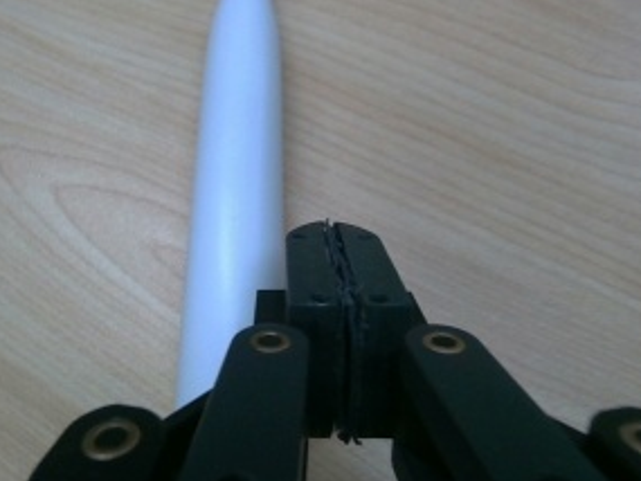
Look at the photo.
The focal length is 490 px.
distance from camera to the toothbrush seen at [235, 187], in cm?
13.2 cm

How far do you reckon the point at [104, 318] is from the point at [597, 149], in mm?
157 mm

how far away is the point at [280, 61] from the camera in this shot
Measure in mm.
157 mm

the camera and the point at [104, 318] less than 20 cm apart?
Yep

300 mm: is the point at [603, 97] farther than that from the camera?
Nope

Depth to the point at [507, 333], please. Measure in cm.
13.4 cm

